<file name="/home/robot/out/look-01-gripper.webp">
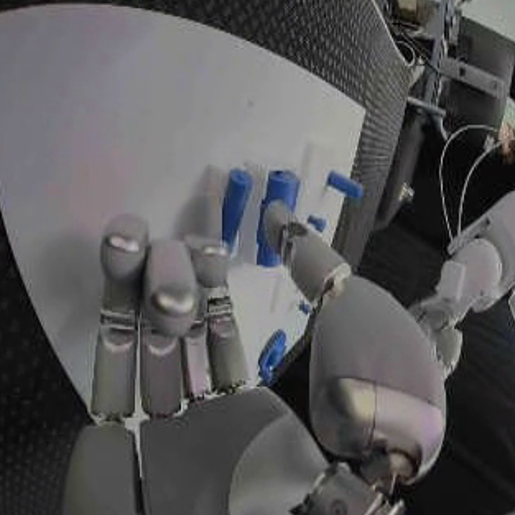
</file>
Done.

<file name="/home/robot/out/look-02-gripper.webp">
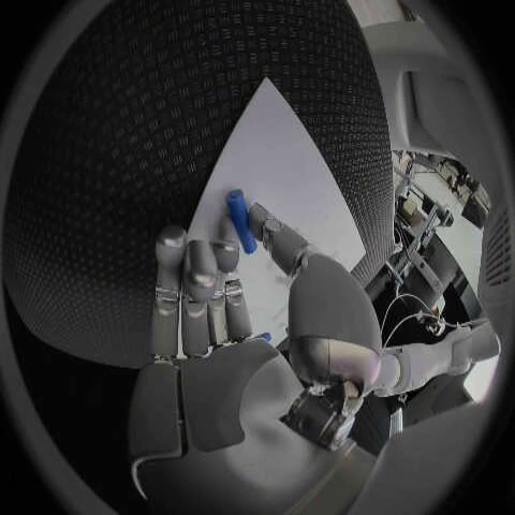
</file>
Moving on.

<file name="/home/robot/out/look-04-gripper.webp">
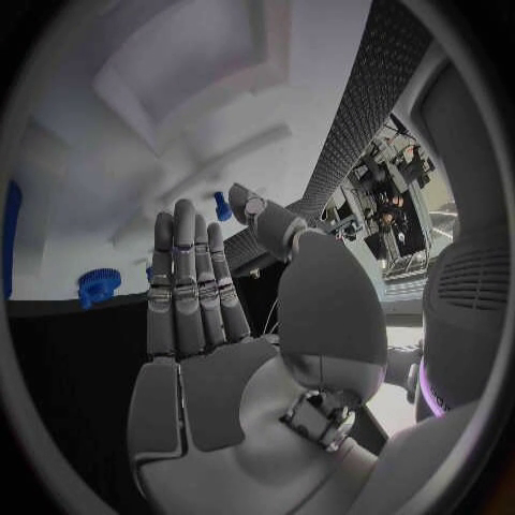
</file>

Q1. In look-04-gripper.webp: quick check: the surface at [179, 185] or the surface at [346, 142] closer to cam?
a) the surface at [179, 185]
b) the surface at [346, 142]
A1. a

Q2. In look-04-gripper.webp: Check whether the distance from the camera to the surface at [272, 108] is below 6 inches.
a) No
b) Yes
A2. b

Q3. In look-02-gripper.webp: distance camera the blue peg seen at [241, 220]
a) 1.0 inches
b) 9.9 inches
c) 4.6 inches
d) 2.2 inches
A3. c

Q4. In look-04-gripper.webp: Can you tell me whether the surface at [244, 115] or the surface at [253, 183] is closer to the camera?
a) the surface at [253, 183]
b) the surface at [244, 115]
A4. b

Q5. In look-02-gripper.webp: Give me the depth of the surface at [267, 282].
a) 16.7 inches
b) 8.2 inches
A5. b

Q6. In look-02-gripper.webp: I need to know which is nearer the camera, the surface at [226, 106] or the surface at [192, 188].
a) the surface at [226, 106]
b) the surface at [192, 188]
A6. a

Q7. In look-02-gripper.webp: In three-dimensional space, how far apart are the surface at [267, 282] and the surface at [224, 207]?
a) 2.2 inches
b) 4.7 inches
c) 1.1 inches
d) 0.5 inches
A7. b

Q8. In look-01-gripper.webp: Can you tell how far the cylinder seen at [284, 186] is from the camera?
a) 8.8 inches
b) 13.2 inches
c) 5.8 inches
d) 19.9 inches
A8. c

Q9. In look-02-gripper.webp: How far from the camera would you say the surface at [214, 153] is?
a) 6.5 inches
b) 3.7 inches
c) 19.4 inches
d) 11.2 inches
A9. b

